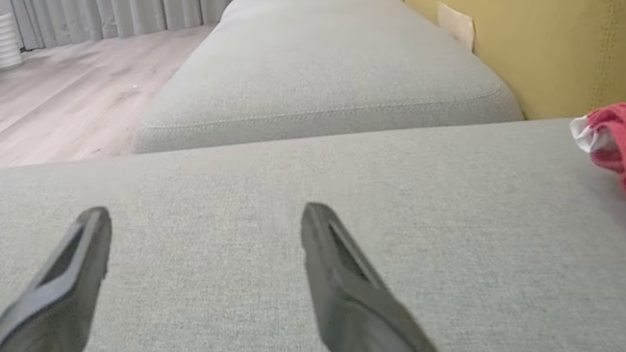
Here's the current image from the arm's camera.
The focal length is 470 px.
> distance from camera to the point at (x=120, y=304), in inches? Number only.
10.2
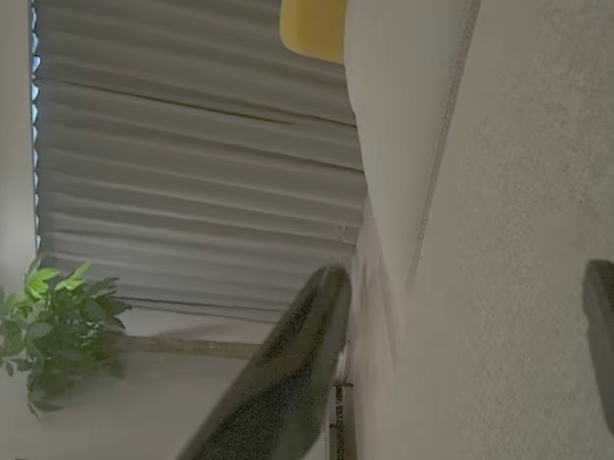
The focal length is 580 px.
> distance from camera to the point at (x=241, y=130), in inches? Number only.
160.5
